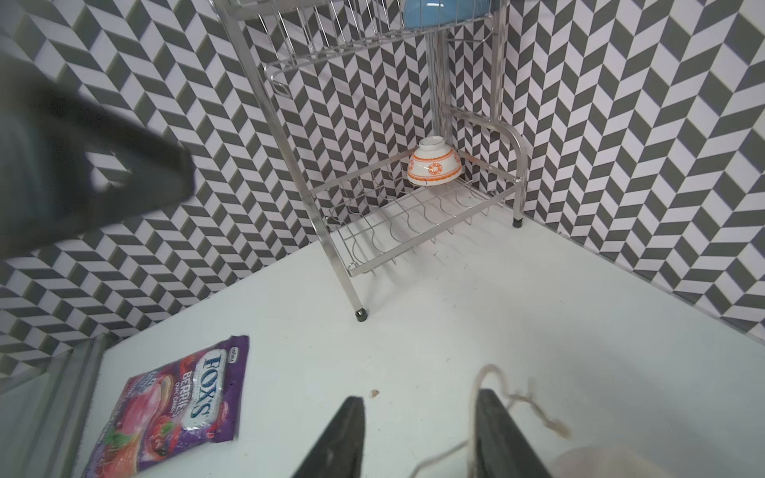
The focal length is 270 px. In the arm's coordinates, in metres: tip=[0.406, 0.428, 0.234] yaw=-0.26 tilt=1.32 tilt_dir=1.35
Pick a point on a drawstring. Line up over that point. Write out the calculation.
Drawstring: at (543, 415)
Going straight down, the gripper lands: below the picture
Gap right in the picture ~ 0.119 m
Gap up in the picture ~ 0.060 m
Picture right, in the arm's axes = (cos(yaw), sin(yaw)) = (cos(-0.26), sin(-0.26)) = (0.966, -0.257)
Picture up, in the arm's axes = (-sin(yaw), cos(yaw)) = (0.257, 0.966)
Move = gap right * picture right + gap up * picture up = 0.119 * (0.966, -0.257) + 0.060 * (0.257, 0.966) = (0.130, 0.027) m
Target = tip + move = (0.406, 0.428) + (0.130, 0.027) = (0.536, 0.455) m
Length of the move = sqrt(0.130**2 + 0.027**2) = 0.133 m
Already lined up (within 0.02 m)? 0.133 >= 0.02, so no
